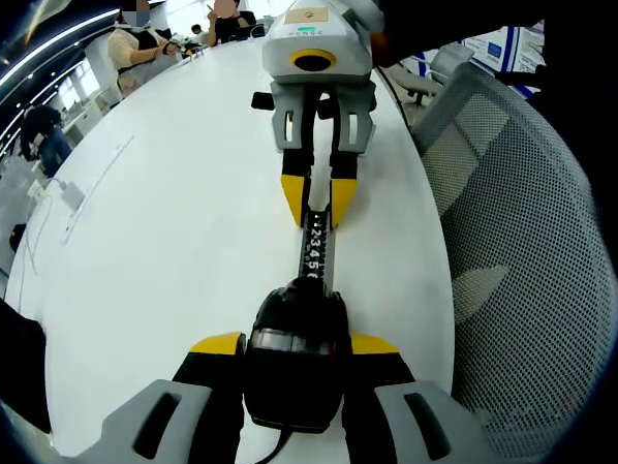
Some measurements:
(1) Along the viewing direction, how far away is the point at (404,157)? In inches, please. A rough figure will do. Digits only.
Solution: 10
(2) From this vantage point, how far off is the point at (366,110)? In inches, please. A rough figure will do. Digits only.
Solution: 6
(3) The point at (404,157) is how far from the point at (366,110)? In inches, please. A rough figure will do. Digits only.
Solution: 5
